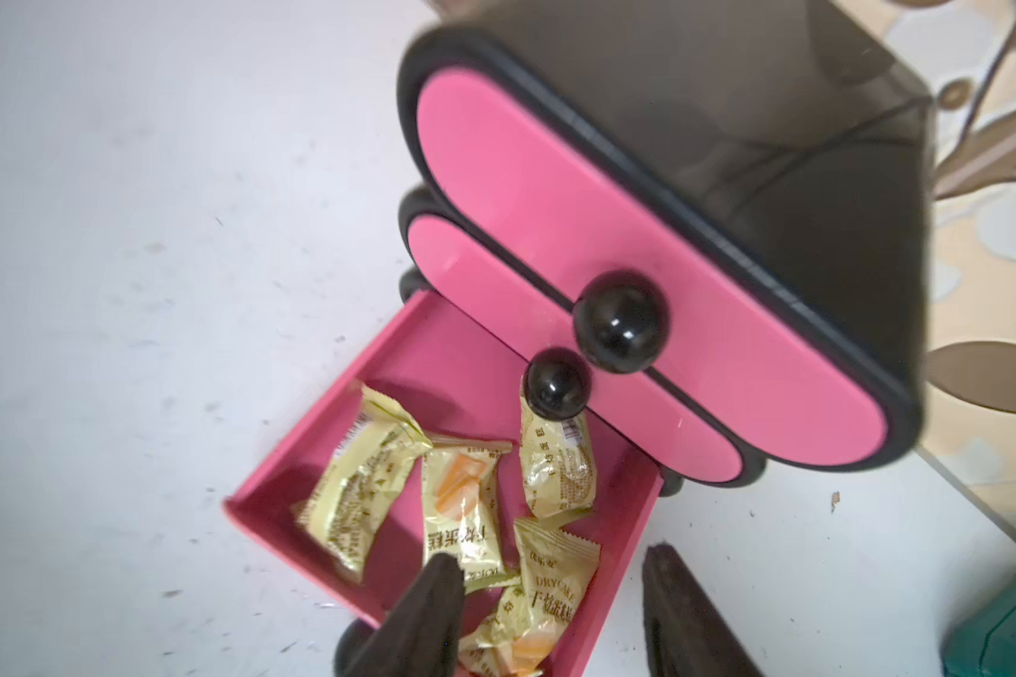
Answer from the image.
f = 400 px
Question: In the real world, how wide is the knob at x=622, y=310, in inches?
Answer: 1.1

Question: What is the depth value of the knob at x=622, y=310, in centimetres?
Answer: 11.6

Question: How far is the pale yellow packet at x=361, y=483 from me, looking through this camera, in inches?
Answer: 7.4

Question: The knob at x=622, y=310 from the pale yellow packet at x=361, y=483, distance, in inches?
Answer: 5.9

